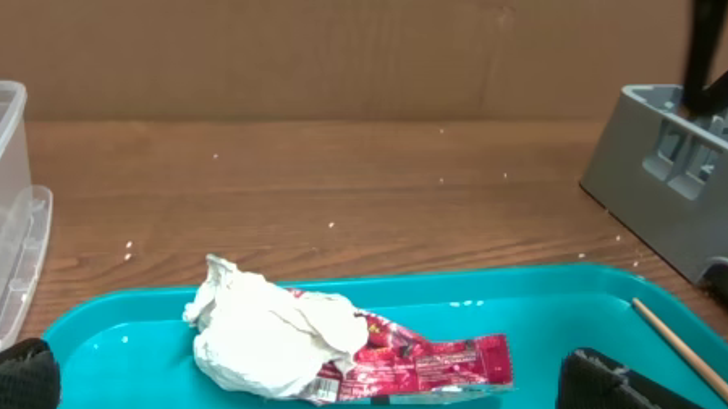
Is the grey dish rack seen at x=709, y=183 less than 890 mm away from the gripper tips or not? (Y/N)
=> Y.
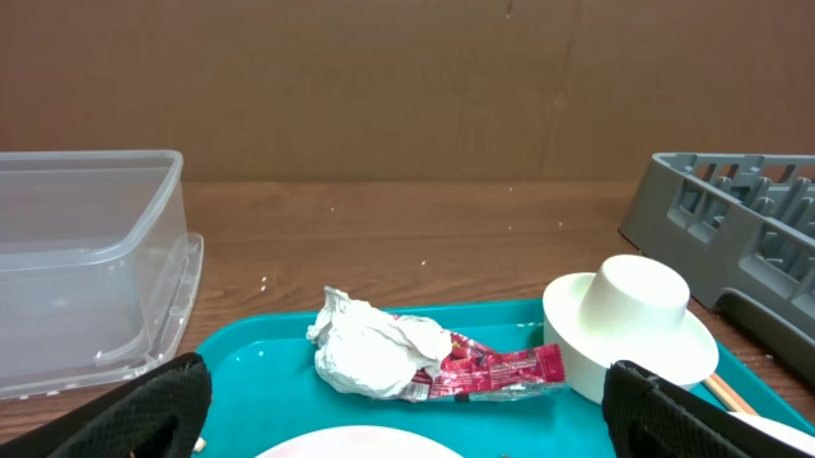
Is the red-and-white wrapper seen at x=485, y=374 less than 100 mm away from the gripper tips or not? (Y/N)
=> N.
